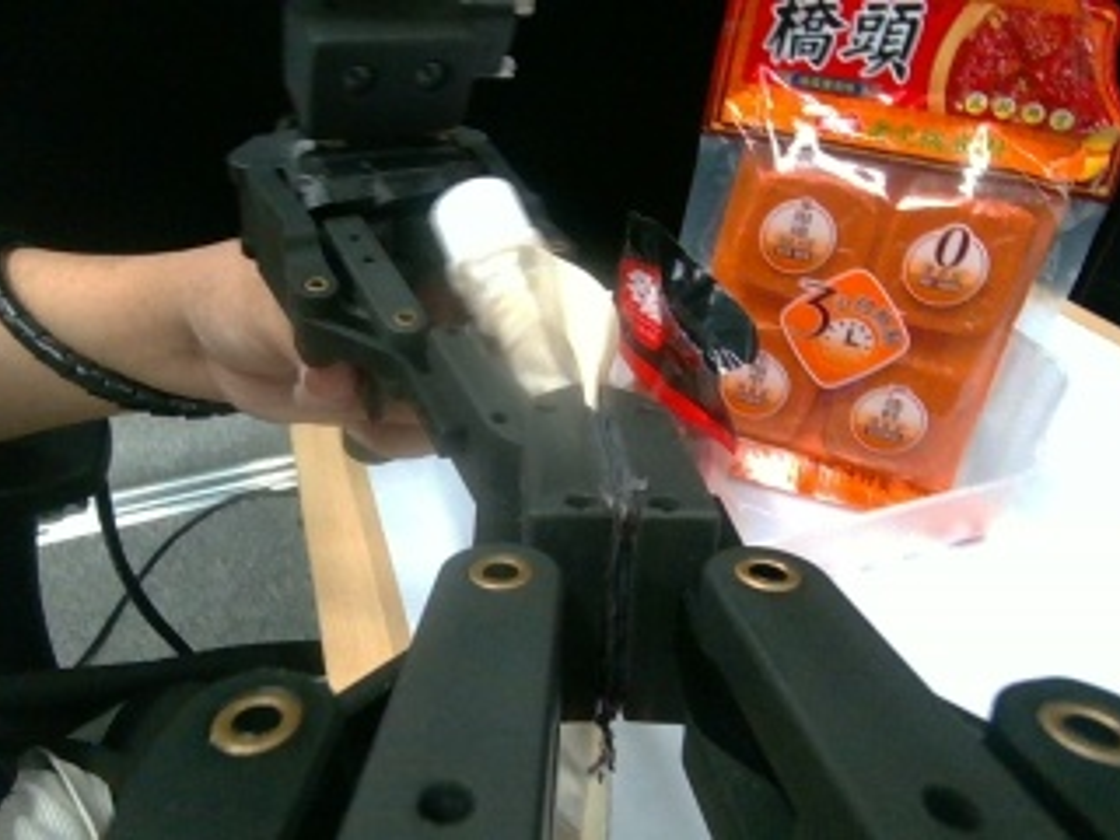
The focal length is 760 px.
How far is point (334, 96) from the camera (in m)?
0.191
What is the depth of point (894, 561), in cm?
37.7
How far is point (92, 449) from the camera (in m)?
0.442
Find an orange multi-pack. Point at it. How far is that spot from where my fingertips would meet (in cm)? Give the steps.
Where the fingertips would meet: at (572, 477), depth: about 11.2 cm
Orange multi-pack: at (918, 141), depth: about 35.0 cm
Forward = object depth - fingertip depth = 35.0 - 11.2 = 23.8 cm
Right of the fingertips: about 18.0 cm
Down from the fingertips: about -13.8 cm
Straight-line distance = sqrt(forward^2 + right^2 + down^2) = sqrt(23.8^2 + 18.0^2 + (-13.8)^2) = 32.9 cm
